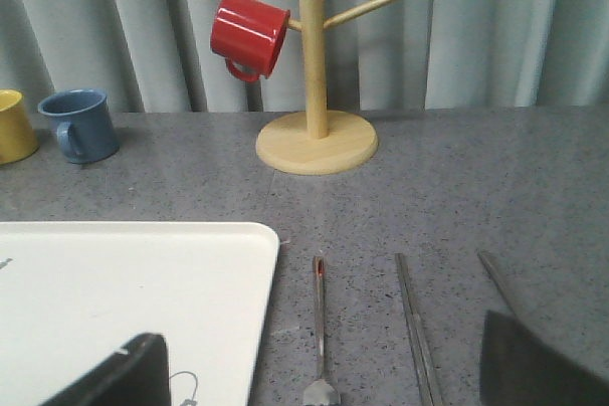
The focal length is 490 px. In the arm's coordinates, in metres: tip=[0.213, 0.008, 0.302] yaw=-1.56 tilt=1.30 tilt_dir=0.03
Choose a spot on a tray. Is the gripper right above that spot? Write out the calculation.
Tray: at (85, 285)
Going straight down, the gripper lands: below the picture
Gap right in the picture: about -0.218 m
Gap up in the picture: about 0.238 m
Picture right, in the arm's axes = (cos(yaw), sin(yaw)) = (cos(-1.56), sin(-1.56)) = (0.011, -1.000)
Picture up, in the arm's axes = (-sin(yaw), cos(yaw)) = (1.000, 0.011)
Move = gap right * picture right + gap up * picture up = -0.218 * (0.011, -1.000) + 0.238 * (1.000, 0.011) = (0.236, 0.221) m
New position = tip + move = (0.213, 0.008) + (0.236, 0.221) = (0.449, 0.229) m
Distance to move = sqrt(0.236^2 + 0.221^2) = 0.323 m
Lined up (within 0.02 m)? 0.323 >= 0.02, so no
